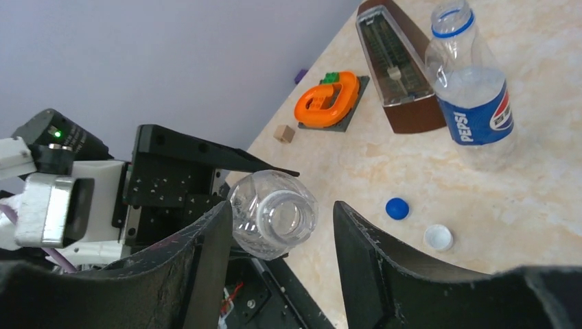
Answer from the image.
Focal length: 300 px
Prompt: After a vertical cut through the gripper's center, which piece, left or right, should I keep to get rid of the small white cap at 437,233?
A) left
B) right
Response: A

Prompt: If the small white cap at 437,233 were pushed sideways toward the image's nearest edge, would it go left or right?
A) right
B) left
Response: A

